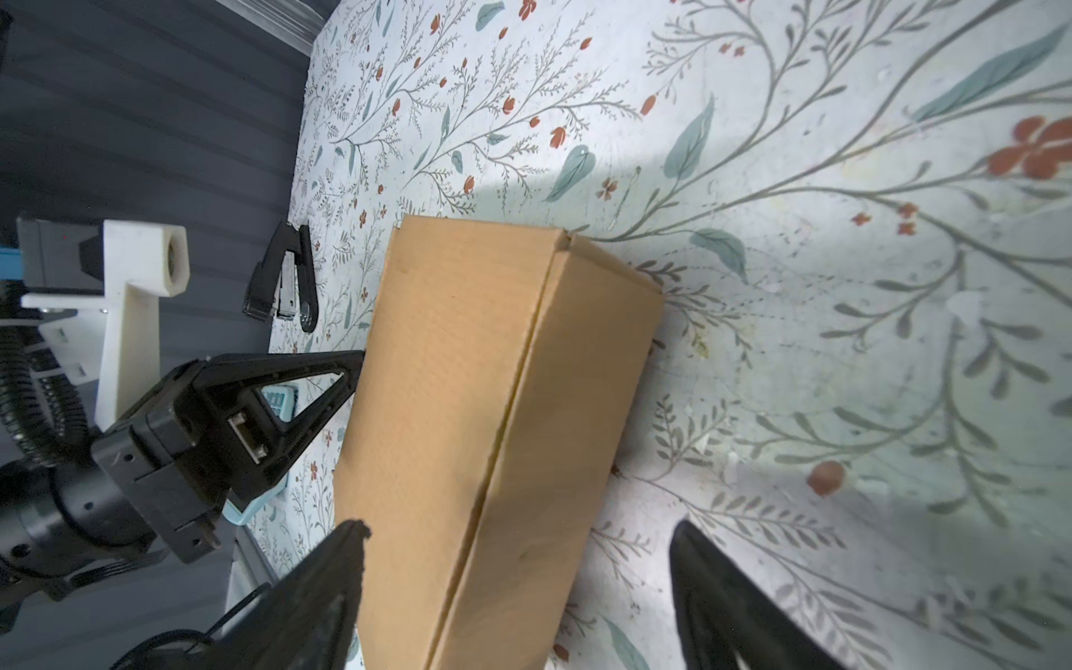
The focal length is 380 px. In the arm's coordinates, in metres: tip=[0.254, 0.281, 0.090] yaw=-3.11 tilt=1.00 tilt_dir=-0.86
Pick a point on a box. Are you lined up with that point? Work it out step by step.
Box: at (515, 322)
Spot straight below the gripper: (650, 498)
Gap right in the picture ≈ 0.000 m
Gap up in the picture ≈ 0.053 m
Picture right, in the arm's axes = (cos(yaw), sin(yaw)) = (cos(-3.11), sin(-3.11)) = (-1.000, -0.032)
Picture up, in the arm's axes = (-sin(yaw), cos(yaw)) = (0.032, -1.000)
Move = gap right · picture right + gap up · picture up = 0.000 · (-1.000, -0.032) + 0.053 · (0.032, -1.000) = (0.002, -0.053) m
Goal = tip + move = (0.254, 0.281) + (0.002, -0.053) = (0.256, 0.228) m
Distance to move = √(0.002² + (-0.053)²) = 0.053 m
Lined up (within 0.02 m)? 0.053 ≥ 0.02, so no
